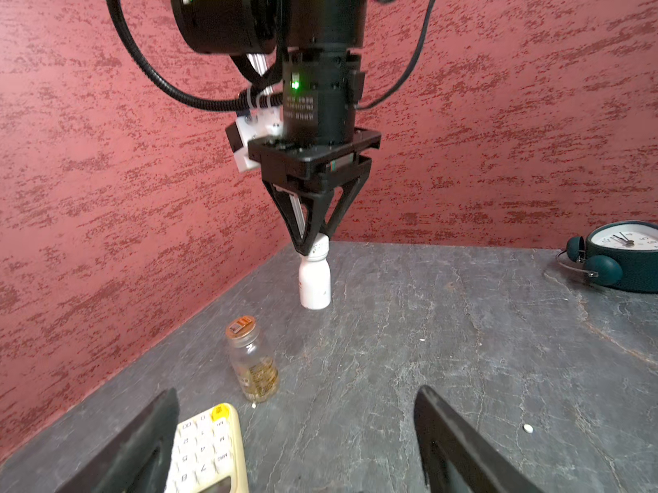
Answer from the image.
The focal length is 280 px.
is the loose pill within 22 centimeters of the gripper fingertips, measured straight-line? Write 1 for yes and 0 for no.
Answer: 0
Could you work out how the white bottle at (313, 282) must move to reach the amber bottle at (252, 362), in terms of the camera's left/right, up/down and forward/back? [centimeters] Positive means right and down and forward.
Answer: (-7.0, 9.5, 4.5)
